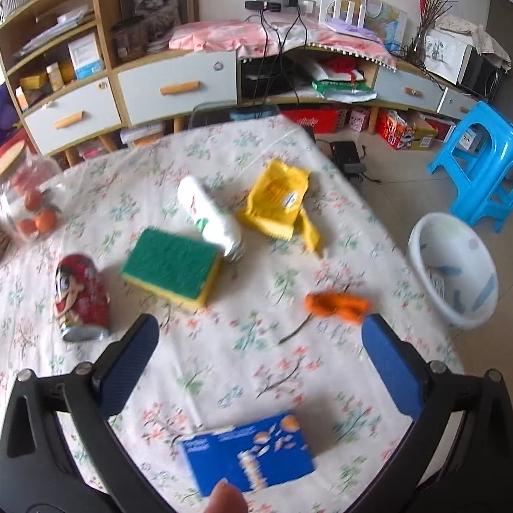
Input: How wide should I open the fingers to get around the white squeeze bottle?
Output: 31 mm
Input: The blue box at column 264, row 453 and the red can: which of them is farther from the lens?
Output: The red can
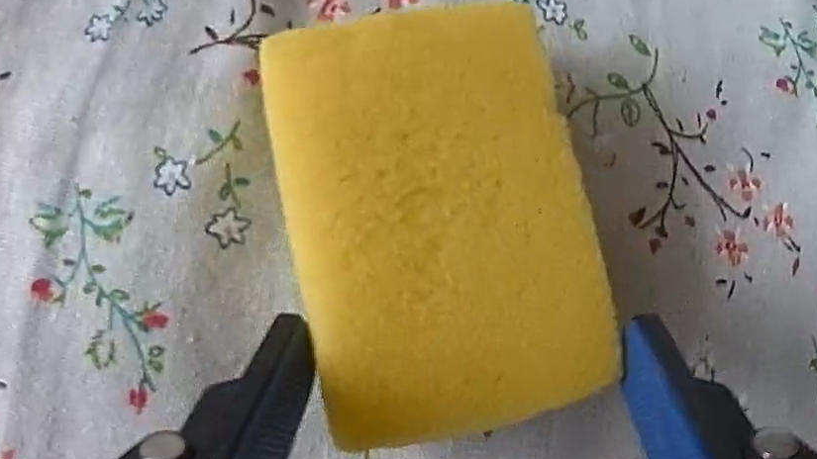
Input: How wide should I open the fingers to get around the yellow sponge?
Output: 57 mm
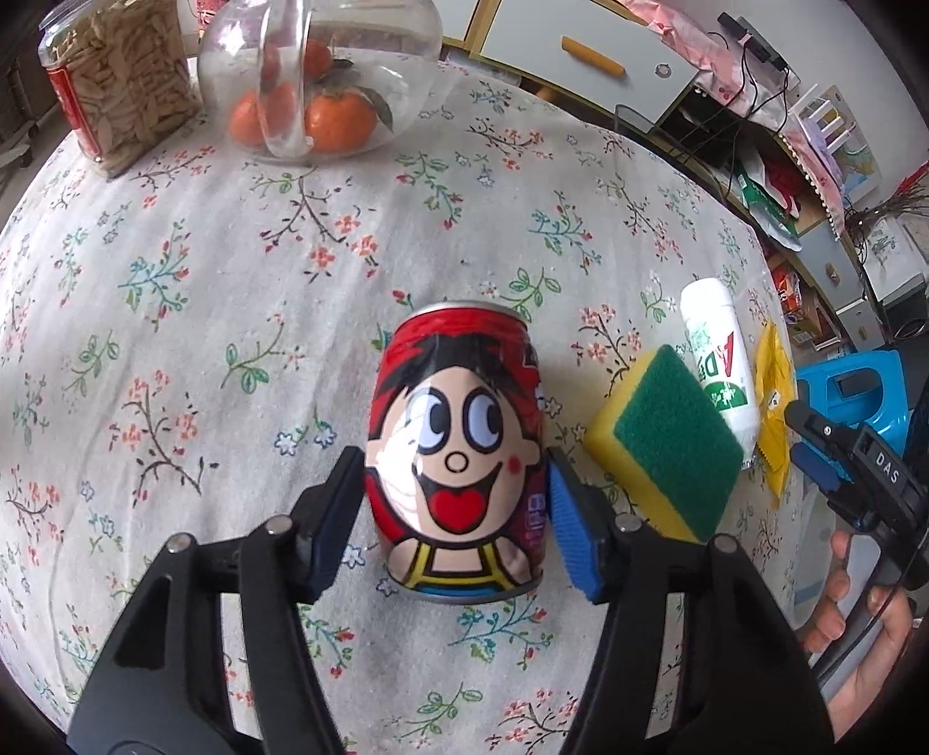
Input: How wide should I open the fingers to get around the red can?
Output: 51 mm
